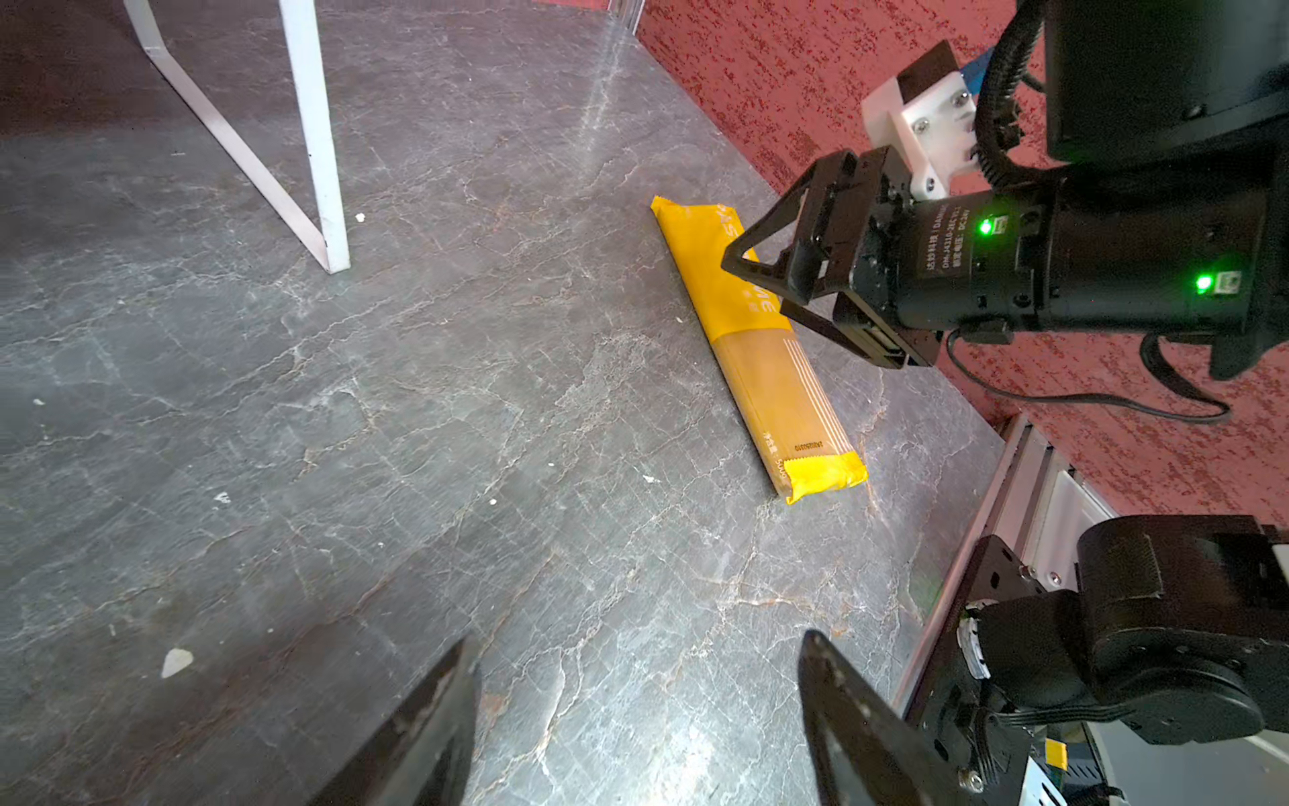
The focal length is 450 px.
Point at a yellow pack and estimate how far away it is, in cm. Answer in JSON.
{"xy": [799, 434], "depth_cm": 32.5}
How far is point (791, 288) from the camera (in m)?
0.22
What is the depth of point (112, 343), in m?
0.21
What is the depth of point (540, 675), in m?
0.21
